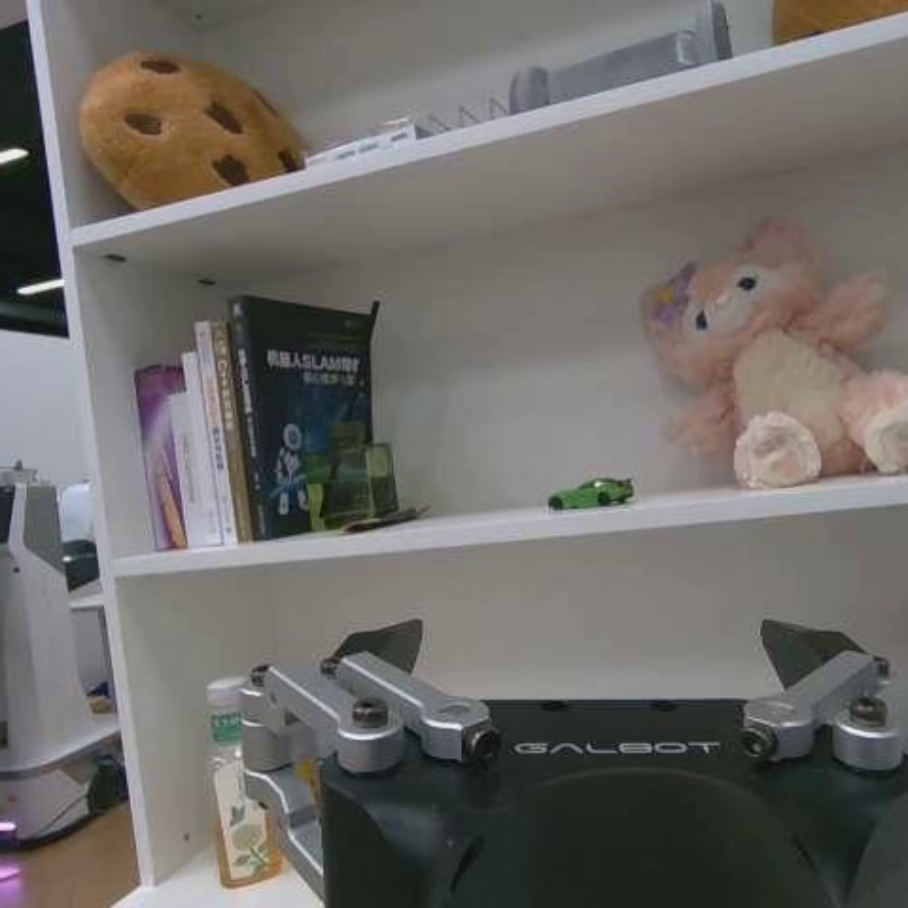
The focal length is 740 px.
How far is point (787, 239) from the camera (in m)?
0.745
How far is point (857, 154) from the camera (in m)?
0.764
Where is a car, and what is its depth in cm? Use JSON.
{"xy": [589, 492], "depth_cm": 67.5}
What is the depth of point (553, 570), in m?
0.888
